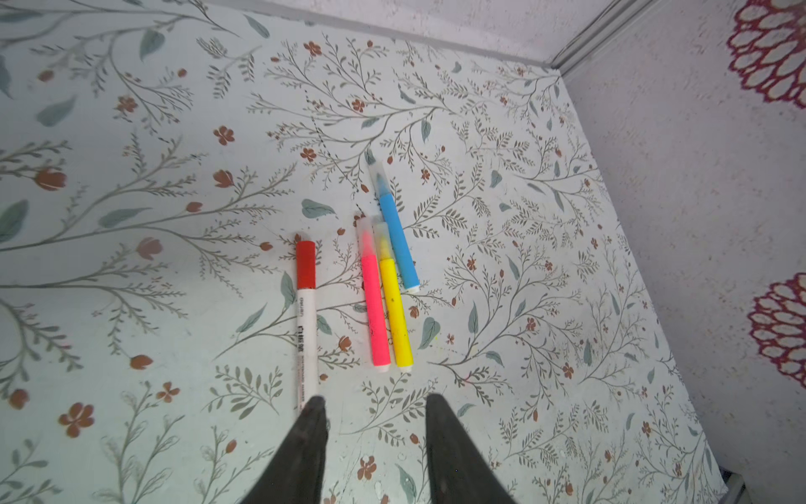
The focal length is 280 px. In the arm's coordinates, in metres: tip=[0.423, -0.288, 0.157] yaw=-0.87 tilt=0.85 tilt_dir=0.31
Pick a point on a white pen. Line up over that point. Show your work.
White pen: pixel (307, 322)
Where the gripper would land: (300, 373)
Offset right in the picture ≈ 0.002 m
Offset up in the picture ≈ 0.036 m
Picture right, in the arm's axes = (cos(yaw), sin(yaw)) = (cos(-0.87), sin(-0.87)) = (0.645, -0.764)
Picture up, in the arm's axes = (-sin(yaw), cos(yaw)) = (0.764, 0.645)
Move = offset right * picture right + offset up * picture up = 0.002 * (0.645, -0.764) + 0.036 * (0.764, 0.645) = (0.029, 0.022) m
Goal = tip + move = (0.423, -0.288) + (0.029, 0.022) = (0.452, -0.266) m
Length of the move = sqrt(0.029^2 + 0.022^2) = 0.036 m
Lined up to begin with (within 0.02 m)? 0.036 >= 0.02, so no
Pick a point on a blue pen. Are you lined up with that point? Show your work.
Blue pen: pixel (399, 240)
Where the gripper would land: (300, 373)
Offset right in the picture ≈ 0.088 m
Offset up in the picture ≈ 0.115 m
Picture right, in the arm's axes = (cos(yaw), sin(yaw)) = (cos(-0.87), sin(-0.87)) = (0.645, -0.764)
Picture up, in the arm's axes = (-sin(yaw), cos(yaw)) = (0.764, 0.645)
Move = offset right * picture right + offset up * picture up = 0.088 * (0.645, -0.764) + 0.115 * (0.764, 0.645) = (0.145, 0.007) m
Goal = tip + move = (0.423, -0.288) + (0.145, 0.007) = (0.568, -0.281) m
Length of the move = sqrt(0.145^2 + 0.007^2) = 0.145 m
Lined up (within 0.02 m)? 0.145 >= 0.02, so no
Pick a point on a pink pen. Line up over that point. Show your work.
Pink pen: pixel (374, 305)
Where the gripper would land: (300, 373)
Offset right in the picture ≈ 0.059 m
Offset up in the picture ≈ 0.052 m
Picture right, in the arm's axes = (cos(yaw), sin(yaw)) = (cos(-0.87), sin(-0.87)) = (0.645, -0.764)
Picture up, in the arm's axes = (-sin(yaw), cos(yaw)) = (0.764, 0.645)
Move = offset right * picture right + offset up * picture up = 0.059 * (0.645, -0.764) + 0.052 * (0.764, 0.645) = (0.078, -0.012) m
Goal = tip + move = (0.423, -0.288) + (0.078, -0.012) = (0.501, -0.300) m
Length of the move = sqrt(0.078^2 + (-0.012)^2) = 0.079 m
Lined up to begin with (within 0.02 m)? 0.079 >= 0.02, so no
